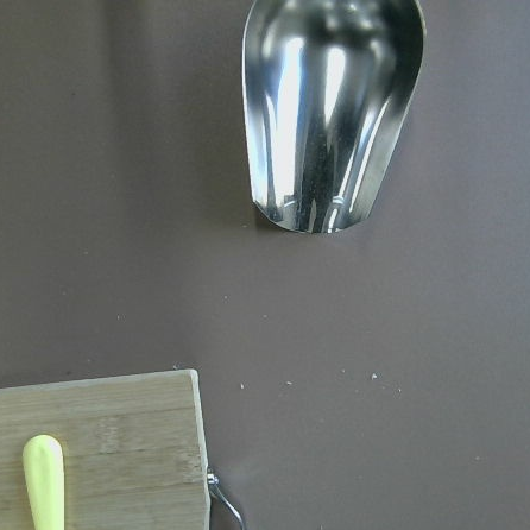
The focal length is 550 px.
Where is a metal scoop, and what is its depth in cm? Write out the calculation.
Pixel: (332, 65)
Endpoints: (245, 116), (404, 116)
Size in pixels = 404 - 245 = 159 px
Actual size ≈ 8.9 cm
Distance = focal length × actual size / size in pixels = 550 × 8.9 / 159 = 30.8 cm
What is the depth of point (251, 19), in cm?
29.5
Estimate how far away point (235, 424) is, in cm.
33.8
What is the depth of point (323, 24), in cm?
30.6
